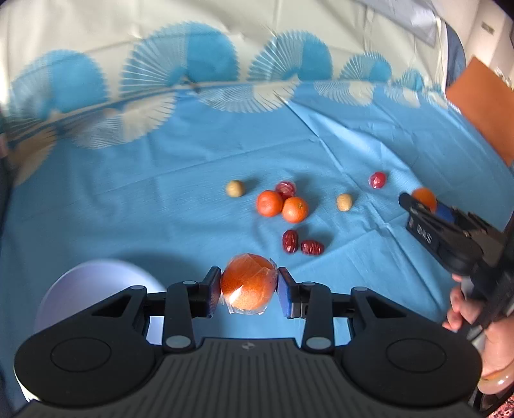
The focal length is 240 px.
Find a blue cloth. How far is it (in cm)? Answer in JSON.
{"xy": [161, 209], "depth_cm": 32.6}
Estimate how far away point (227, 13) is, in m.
0.378
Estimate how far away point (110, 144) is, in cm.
38.8
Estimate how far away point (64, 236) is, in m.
0.277
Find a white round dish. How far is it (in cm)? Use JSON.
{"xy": [96, 289], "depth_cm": 23.7}
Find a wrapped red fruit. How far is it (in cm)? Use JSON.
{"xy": [285, 189], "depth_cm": 33.6}
